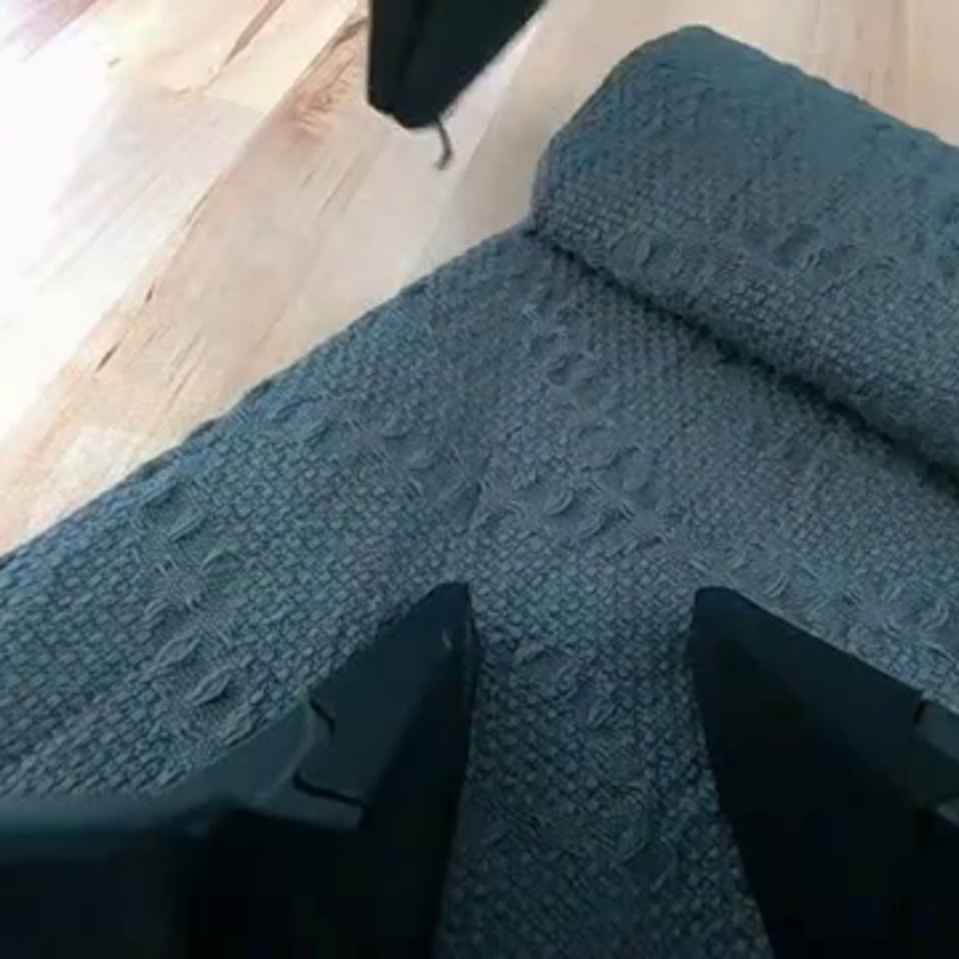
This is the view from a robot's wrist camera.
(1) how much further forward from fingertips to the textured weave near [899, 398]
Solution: Roughly 2.8 cm.
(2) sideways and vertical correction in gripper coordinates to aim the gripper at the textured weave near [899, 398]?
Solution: Move 4.7 cm to the right and 2.4 cm up.
